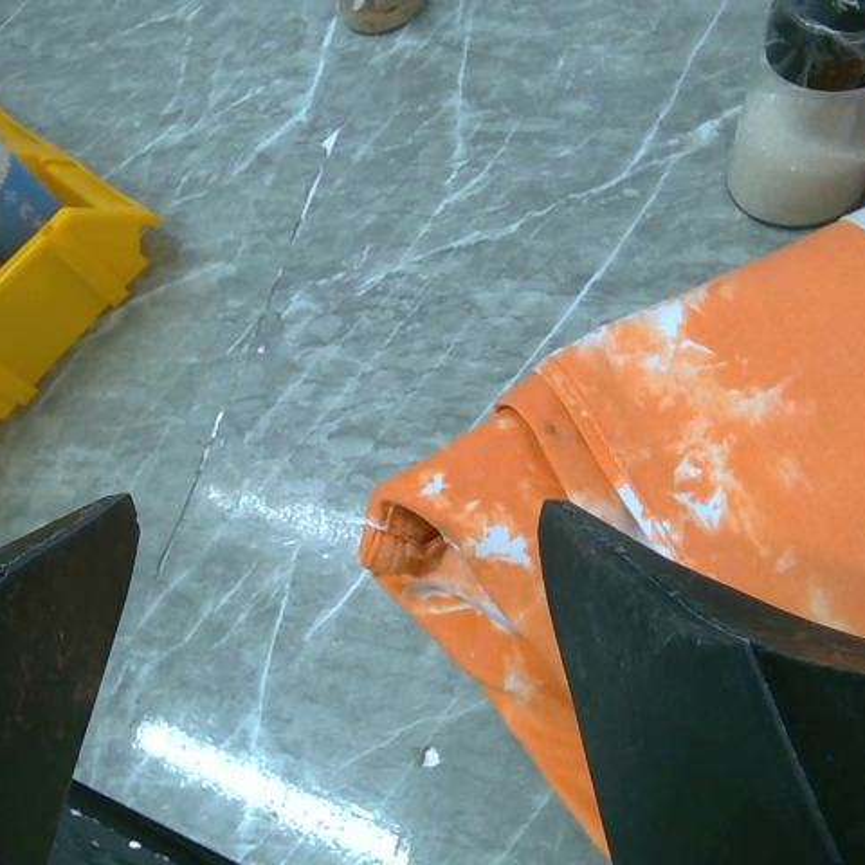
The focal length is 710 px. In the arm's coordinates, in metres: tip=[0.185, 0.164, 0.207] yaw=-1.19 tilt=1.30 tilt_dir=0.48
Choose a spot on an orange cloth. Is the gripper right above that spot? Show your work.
Orange cloth: pixel (737, 422)
Going straight down, the gripper lands at: (486, 632)
Gap right in the picture ≈ 0.114 m
Gap up in the picture ≈ 0.077 m
Picture right, in the arm's axes = (cos(yaw), sin(yaw)) = (cos(-1.19), sin(-1.19)) = (0.372, -0.928)
Picture up, in the arm's axes = (-sin(yaw), cos(yaw)) = (0.928, 0.372)
Move = gap right × picture right + gap up × picture up = 0.114 × (0.372, -0.928) + 0.077 × (0.928, 0.372) = (0.114, -0.077) m
Goal = tip + move = (0.185, 0.164) + (0.114, -0.077) = (0.299, 0.087) m
Distance to move = √(0.114² + (-0.077)²) = 0.138 m
Lined up (within 0.02 m)? 0.138 ≥ 0.02, so no
